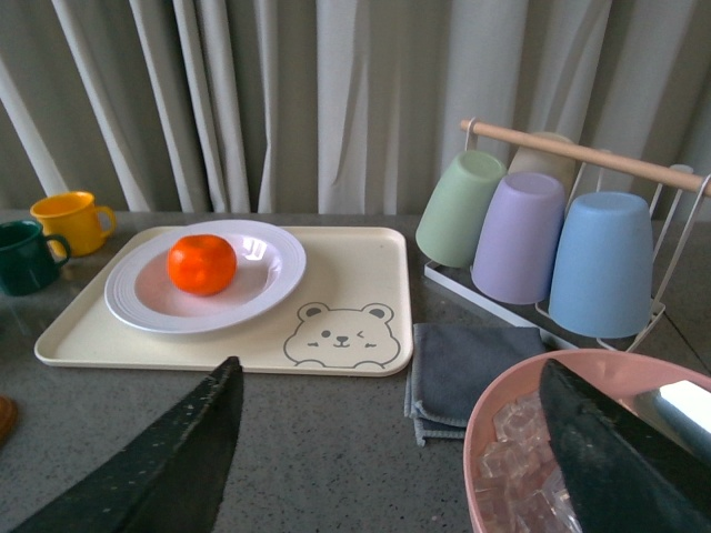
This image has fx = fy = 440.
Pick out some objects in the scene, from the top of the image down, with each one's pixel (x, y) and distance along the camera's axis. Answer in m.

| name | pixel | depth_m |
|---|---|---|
| cup drying rack | [681, 179] | 0.353 |
| yellow mug | [72, 214] | 0.574 |
| green cup | [449, 229] | 0.443 |
| purple cup | [513, 260] | 0.388 |
| green cup | [27, 264] | 0.523 |
| orange persimmon | [198, 264] | 0.474 |
| blue cup | [601, 285] | 0.348 |
| white plate | [139, 292] | 0.483 |
| cream tray | [349, 313] | 0.484 |
| dark gray cloth | [452, 365] | 0.399 |
| pink bowl | [620, 375] | 0.297 |

